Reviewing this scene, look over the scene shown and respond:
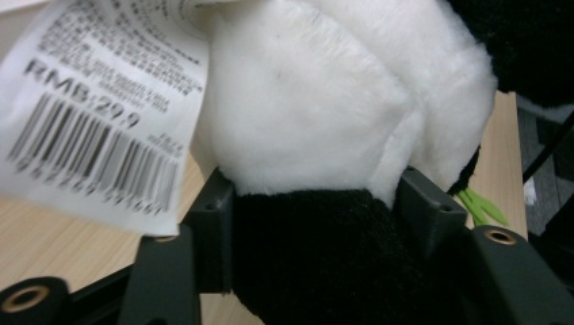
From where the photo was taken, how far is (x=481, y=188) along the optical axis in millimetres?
286

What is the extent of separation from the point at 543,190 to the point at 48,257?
1423 mm

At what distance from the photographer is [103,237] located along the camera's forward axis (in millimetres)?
246

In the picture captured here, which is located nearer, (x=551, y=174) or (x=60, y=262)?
(x=60, y=262)

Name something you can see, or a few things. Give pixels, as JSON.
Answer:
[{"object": "barcode tag", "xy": [102, 115]}]

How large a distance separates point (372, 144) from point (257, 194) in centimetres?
3.4

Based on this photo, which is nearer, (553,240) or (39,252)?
(39,252)

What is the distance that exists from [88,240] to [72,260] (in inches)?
0.72

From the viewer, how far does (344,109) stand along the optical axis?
7.3 centimetres

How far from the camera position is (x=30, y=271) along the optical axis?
0.228 meters

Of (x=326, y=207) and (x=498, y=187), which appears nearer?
(x=326, y=207)

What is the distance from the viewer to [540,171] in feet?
3.719

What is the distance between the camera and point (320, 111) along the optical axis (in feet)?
0.242

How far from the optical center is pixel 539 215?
101.4 centimetres

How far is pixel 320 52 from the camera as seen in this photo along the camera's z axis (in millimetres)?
73

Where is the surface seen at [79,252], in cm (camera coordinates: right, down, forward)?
(-17.0, 7.3, 23.8)

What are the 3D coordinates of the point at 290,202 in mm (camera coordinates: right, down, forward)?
(1, 11, 80)

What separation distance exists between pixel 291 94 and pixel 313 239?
0.038 meters
